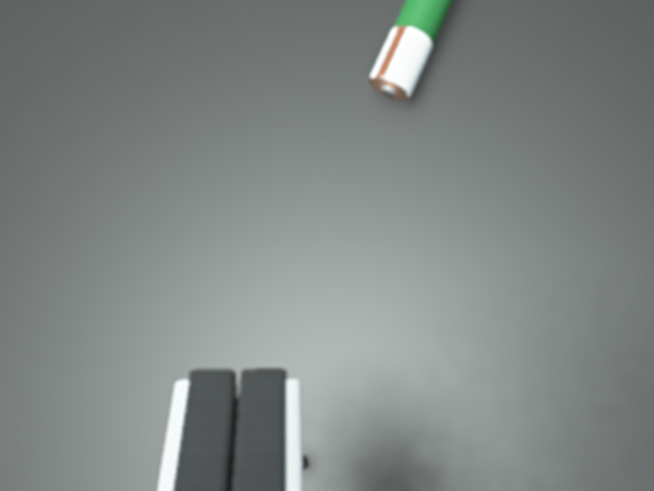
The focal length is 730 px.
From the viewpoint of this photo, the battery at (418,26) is 23.3 centimeters away.
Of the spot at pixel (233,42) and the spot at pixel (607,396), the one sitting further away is the spot at pixel (233,42).
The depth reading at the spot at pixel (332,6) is 25.7 centimeters.
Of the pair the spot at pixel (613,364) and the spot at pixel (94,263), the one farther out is the spot at pixel (94,263).
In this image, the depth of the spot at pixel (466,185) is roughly 23.0 centimeters.
